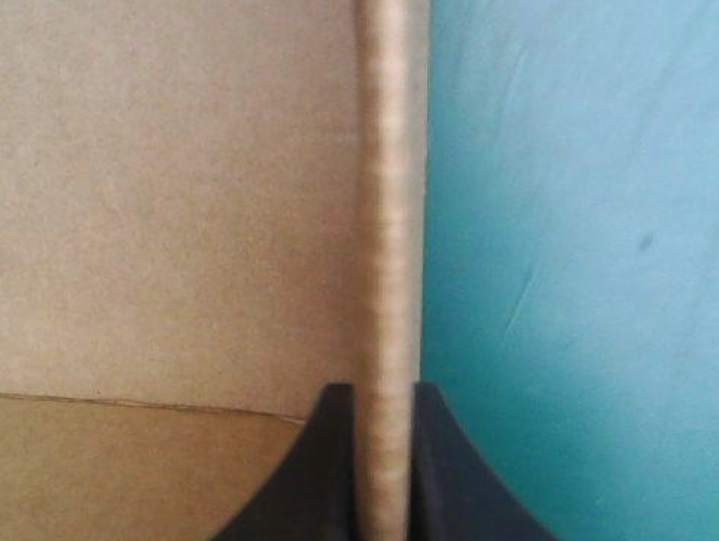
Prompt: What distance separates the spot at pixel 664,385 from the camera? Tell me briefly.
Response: Close to 0.239 m.

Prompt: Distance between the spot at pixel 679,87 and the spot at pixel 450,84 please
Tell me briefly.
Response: Approximately 0.068 m.

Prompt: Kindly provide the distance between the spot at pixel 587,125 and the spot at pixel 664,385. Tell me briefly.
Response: Approximately 0.088 m.

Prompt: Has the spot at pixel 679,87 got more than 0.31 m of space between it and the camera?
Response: no

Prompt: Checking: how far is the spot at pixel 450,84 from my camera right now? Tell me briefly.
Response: About 0.225 m from the camera.

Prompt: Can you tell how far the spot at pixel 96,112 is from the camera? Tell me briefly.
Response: It's about 0.227 m away.

